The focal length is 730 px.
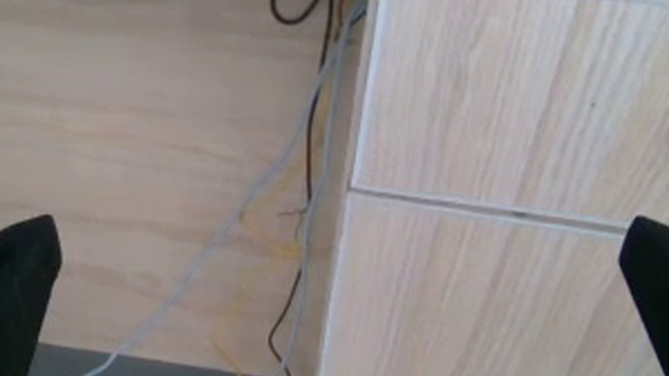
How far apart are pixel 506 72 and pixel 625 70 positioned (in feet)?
0.180

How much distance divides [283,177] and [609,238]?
63.5 centimetres

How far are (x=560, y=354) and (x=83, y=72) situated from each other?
28.42 inches

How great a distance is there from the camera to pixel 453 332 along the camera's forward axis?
48.3 cm

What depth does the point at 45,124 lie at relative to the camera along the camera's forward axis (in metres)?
1.013

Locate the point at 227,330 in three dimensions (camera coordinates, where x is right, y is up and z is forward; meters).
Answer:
(-0.176, -0.236, 1.208)

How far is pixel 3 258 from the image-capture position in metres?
0.110

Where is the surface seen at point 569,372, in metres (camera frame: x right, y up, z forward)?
(0.158, -0.124, 0.495)

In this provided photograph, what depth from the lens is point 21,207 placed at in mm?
1102

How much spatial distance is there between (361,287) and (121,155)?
2.150 ft

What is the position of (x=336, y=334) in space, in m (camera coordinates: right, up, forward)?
(0.003, -0.100, 0.497)

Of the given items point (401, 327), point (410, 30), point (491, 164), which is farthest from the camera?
point (401, 327)

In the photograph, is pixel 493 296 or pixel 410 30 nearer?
pixel 410 30

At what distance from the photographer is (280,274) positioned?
1120 mm

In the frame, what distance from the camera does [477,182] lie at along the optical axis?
413mm

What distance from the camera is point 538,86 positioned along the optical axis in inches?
14.82

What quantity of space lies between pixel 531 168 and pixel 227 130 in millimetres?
638

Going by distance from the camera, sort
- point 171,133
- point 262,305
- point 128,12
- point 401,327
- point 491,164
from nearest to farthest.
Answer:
point 491,164 < point 401,327 < point 128,12 < point 171,133 < point 262,305

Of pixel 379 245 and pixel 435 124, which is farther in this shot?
pixel 379 245

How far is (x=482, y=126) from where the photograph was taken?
393 millimetres

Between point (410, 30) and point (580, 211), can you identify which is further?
point (580, 211)

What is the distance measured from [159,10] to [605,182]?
0.650m

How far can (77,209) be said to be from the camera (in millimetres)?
1096
